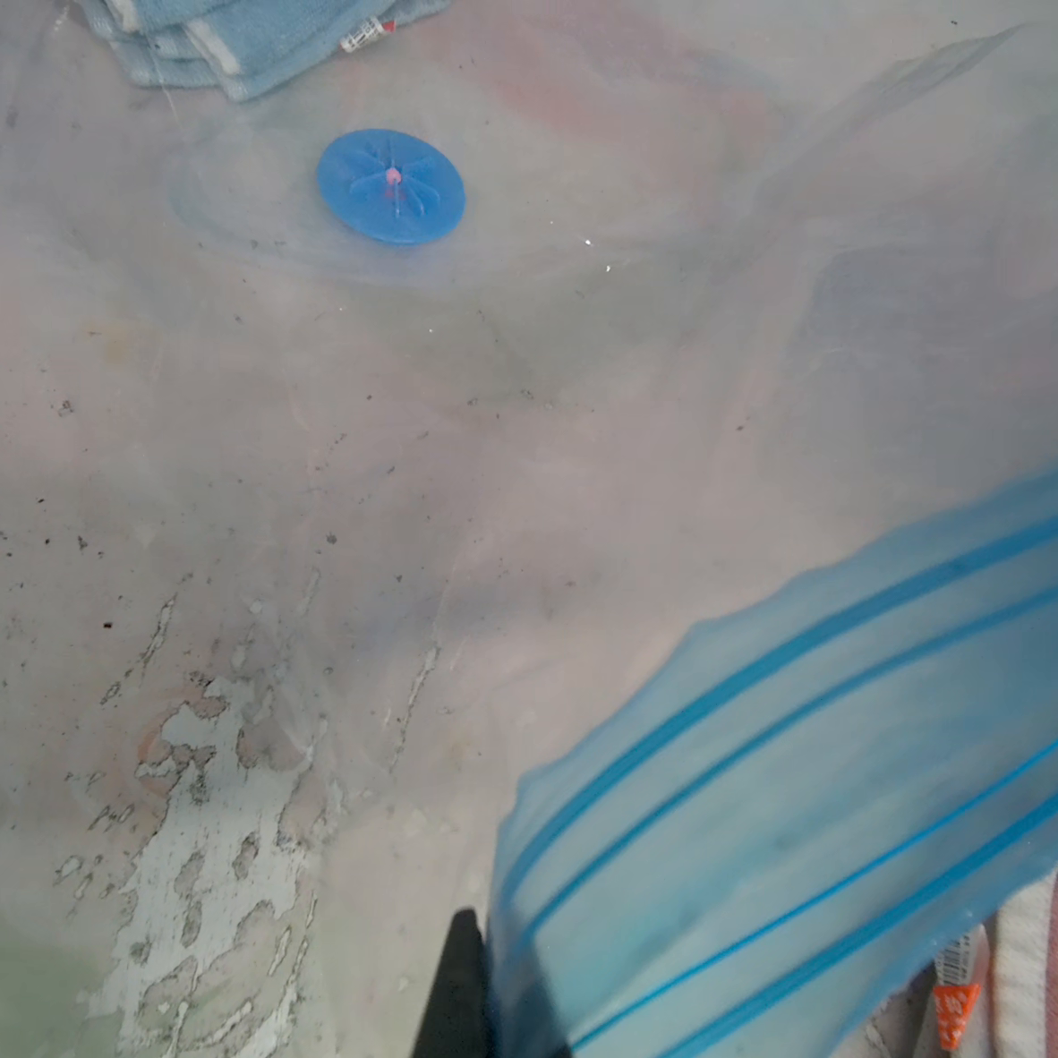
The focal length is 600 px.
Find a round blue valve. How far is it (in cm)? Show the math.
Pixel: (390, 184)
Opposite edges: (323, 153), (459, 220)
Size in the image = √((459 - 323)² + (220 - 153)²) = 152 px
Physical size ≈ 5.4 cm
Distance from the camera = focal length × physical size / size in the image = 600 × 5.4 / 152 = 21.3 cm
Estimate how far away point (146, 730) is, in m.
0.178
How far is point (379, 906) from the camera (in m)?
0.180
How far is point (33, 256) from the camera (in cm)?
19.7
